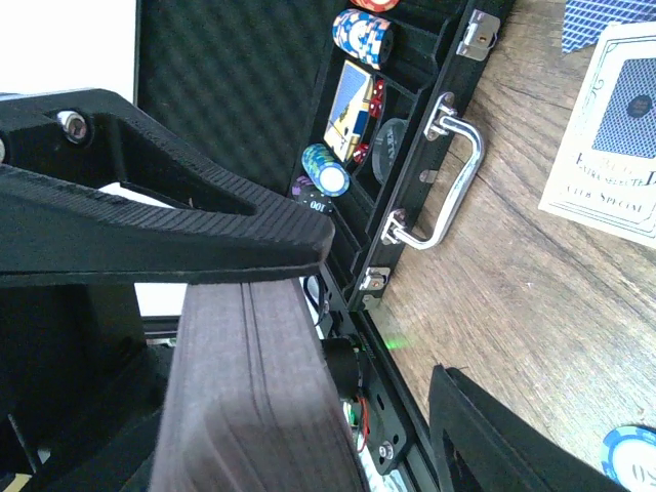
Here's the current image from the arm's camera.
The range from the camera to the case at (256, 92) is 0.471 m.
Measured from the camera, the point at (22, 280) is 0.065 m away.
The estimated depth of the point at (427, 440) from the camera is 0.321 m.
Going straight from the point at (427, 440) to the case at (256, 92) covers 0.405 m.
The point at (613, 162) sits 0.181 m from the camera.
